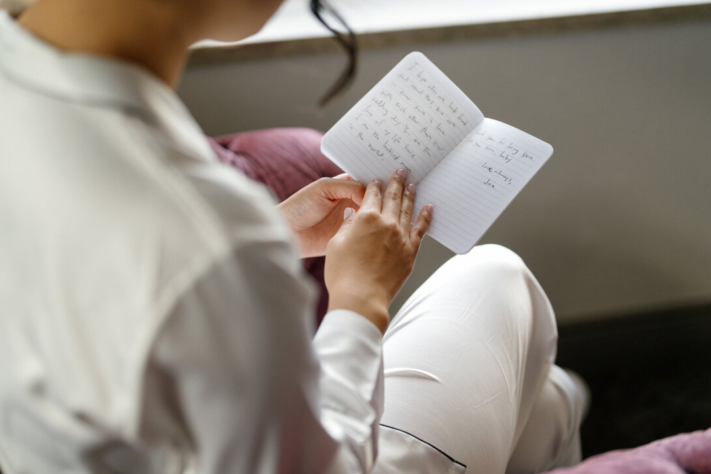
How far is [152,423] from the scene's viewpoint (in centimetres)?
32

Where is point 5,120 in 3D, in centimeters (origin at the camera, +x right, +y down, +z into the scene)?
(-19, -6, 32)

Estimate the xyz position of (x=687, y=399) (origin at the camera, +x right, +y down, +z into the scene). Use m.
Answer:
(0.66, 0.32, 1.16)

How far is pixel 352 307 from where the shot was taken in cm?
51

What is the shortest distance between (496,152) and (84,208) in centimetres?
48

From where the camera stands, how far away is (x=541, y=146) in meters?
0.65

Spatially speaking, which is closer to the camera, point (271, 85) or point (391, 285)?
point (391, 285)

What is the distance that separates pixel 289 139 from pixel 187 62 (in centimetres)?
26

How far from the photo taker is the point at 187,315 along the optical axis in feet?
0.96

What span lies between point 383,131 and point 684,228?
2.86 feet

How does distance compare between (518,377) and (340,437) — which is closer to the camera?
(340,437)

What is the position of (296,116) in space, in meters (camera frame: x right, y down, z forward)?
(-0.12, -0.24, 1.16)

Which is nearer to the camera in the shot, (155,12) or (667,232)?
(155,12)

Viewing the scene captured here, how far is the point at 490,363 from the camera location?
67 cm

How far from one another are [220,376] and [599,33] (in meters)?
1.03

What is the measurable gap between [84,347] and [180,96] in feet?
2.96

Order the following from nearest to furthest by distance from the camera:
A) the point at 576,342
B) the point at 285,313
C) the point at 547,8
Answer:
the point at 285,313 < the point at 547,8 < the point at 576,342

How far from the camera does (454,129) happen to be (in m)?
0.69

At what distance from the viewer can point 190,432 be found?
349mm

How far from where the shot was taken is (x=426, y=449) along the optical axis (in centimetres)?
59

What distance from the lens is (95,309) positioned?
0.99 feet

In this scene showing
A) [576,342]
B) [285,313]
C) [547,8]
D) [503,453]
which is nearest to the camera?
[285,313]

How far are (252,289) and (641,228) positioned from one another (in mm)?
1132
